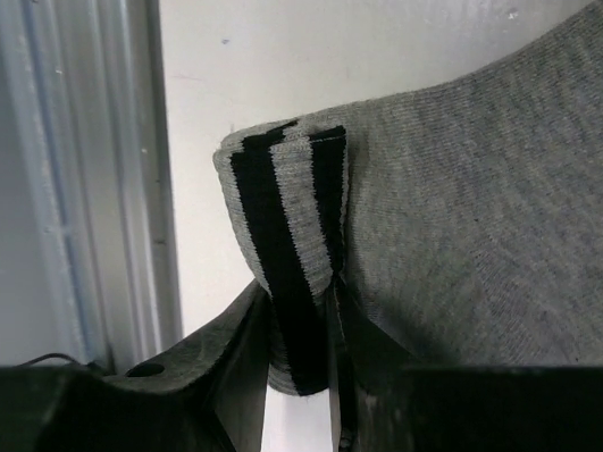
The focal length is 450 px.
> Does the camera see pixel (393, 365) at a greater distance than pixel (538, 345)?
no
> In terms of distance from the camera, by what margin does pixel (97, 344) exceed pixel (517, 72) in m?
0.16
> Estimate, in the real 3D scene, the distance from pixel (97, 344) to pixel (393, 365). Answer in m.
0.23
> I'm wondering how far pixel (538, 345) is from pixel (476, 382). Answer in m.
0.10
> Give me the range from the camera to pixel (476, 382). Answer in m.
0.03
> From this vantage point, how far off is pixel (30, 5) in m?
0.20
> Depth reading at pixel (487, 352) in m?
0.12
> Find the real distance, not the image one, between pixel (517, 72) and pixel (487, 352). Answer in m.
0.07
